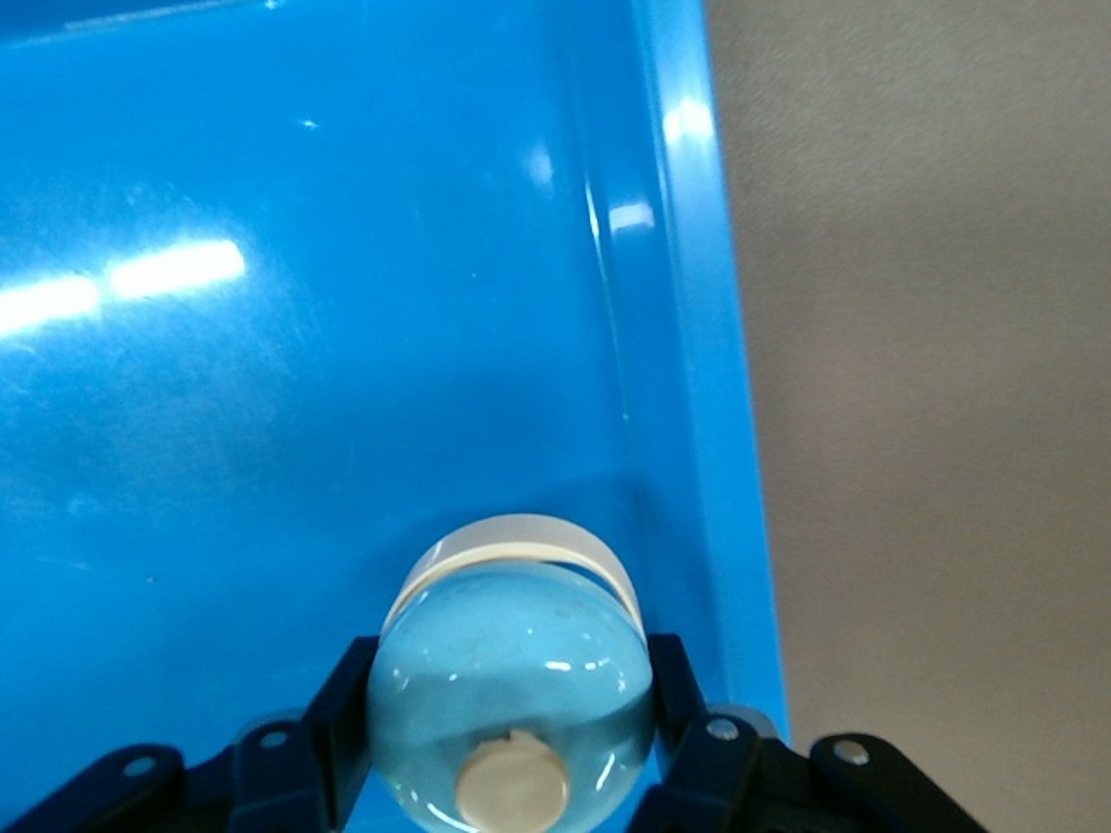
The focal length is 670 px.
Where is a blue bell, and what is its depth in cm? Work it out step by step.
Location: (512, 686)
Endpoints: (370, 673), (651, 673)
Size in the image = 651 - 370 = 281 px
Real size ≈ 5.3 cm
Depth = focal length × real size / size in the image = 670 × 5.3 / 281 = 12.6 cm
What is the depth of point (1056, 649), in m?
0.196
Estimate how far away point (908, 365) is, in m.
0.177
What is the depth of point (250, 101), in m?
0.155
